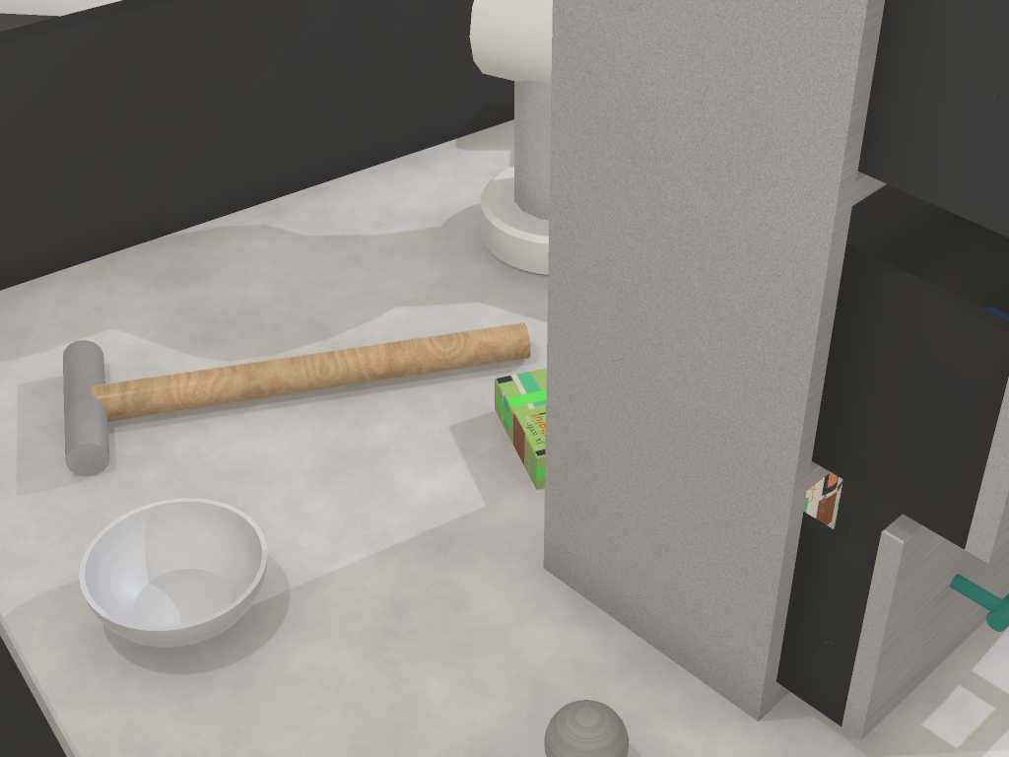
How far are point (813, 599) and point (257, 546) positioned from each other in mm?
315

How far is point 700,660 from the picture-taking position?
32.67 inches

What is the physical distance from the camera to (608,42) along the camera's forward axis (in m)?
0.670

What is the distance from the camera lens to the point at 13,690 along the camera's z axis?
4.416 ft

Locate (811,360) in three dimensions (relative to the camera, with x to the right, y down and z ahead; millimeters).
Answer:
(133, -8, 666)

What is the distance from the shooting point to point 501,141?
1299 mm

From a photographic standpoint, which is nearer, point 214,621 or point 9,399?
point 214,621

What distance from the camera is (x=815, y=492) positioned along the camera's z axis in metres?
0.863

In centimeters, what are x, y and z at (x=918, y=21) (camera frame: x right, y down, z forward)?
(15.5, -13.3, 57.3)

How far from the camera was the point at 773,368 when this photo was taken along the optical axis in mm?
685

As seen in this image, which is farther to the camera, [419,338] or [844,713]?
[419,338]

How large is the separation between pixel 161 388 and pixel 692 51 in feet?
1.622

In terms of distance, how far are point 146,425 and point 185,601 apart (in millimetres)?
170

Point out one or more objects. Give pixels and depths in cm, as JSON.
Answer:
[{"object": "bowl", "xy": [174, 571], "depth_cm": 89.9}]

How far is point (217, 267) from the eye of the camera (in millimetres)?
1153

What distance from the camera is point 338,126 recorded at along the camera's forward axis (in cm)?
122.6

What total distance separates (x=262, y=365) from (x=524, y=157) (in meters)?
0.252

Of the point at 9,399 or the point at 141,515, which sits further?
the point at 9,399
